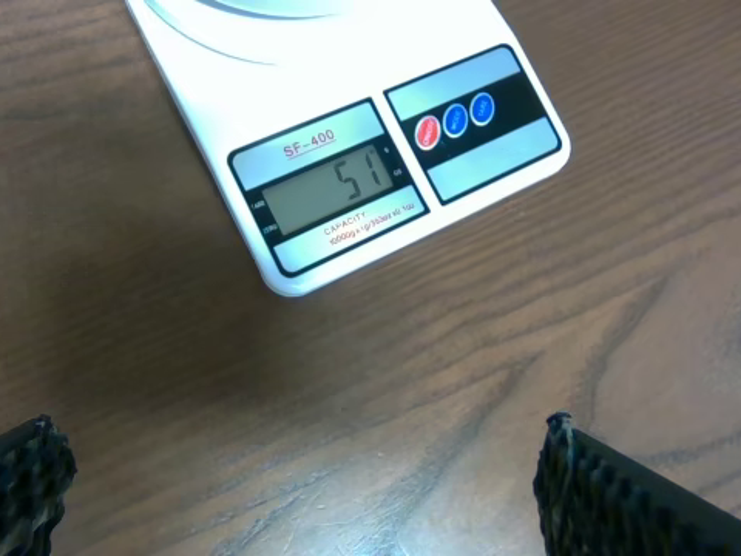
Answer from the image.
[request] Should the end effector go left or right so it's aligned with the little coloured buttons located at (454,118)?
[reply] right
[request] tcp to the little coloured buttons located at (454,118) along the approach axis, how far
(in cm) Round it. Write numbers in words.
[reply] fifteen centimetres
[request] up or down, end-effector frame, gripper line to the little coloured buttons located at (454,118), how far
(in cm) Round it. Write numbers in words.
[reply] up four centimetres
